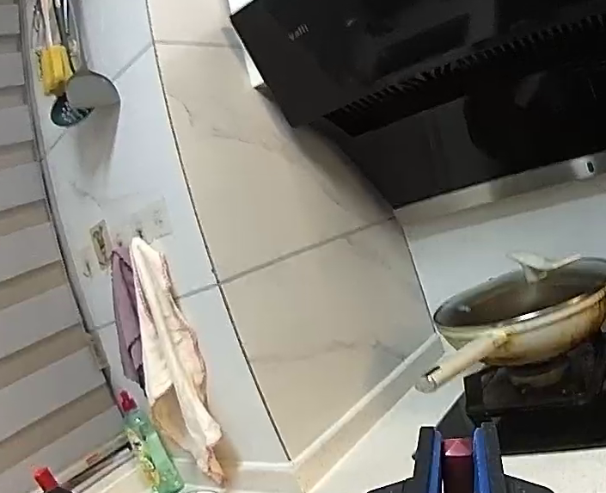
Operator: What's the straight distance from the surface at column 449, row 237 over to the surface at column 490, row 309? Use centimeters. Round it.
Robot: Around 42 cm, point to point.
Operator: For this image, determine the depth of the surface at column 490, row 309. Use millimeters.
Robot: It's roughly 780 mm from the lens.
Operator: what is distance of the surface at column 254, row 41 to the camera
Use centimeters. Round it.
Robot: Estimated at 90 cm.
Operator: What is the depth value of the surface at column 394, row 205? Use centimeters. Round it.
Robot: I'd say 116 cm.
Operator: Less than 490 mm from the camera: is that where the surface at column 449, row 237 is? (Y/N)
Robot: N.
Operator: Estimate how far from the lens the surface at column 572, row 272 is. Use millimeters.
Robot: Depth: 783 mm.
